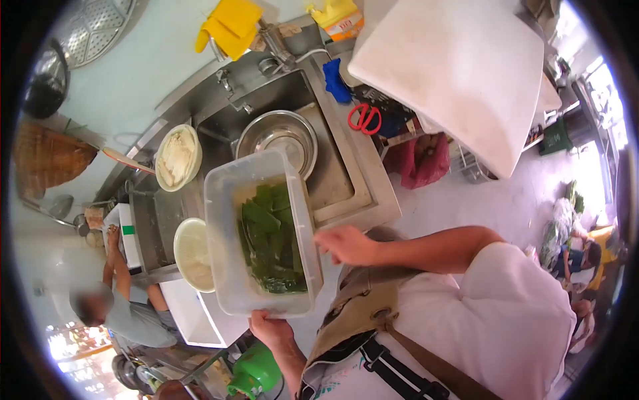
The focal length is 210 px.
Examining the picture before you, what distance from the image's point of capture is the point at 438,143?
101.9 centimetres

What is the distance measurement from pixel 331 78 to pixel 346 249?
503mm

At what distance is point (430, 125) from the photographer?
13.03 inches

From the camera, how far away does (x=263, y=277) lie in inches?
20.82

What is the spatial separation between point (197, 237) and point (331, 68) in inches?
29.07

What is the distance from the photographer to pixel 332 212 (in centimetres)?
59.8

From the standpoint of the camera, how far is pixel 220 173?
48.7cm

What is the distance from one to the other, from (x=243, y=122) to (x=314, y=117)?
32.9 centimetres

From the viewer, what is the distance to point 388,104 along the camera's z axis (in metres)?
0.55

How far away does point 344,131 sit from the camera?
0.58 meters

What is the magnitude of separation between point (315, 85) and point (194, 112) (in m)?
0.51

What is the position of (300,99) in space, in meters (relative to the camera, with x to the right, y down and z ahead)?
(-0.103, -0.485, 0.971)

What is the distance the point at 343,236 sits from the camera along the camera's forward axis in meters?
0.36

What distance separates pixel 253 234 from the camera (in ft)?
1.81

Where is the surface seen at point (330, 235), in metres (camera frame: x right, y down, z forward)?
(0.018, 0.075, 0.376)

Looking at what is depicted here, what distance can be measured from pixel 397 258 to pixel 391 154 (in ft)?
3.27

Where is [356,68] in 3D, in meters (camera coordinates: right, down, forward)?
(0.071, -0.249, 0.347)

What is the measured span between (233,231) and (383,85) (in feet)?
1.71
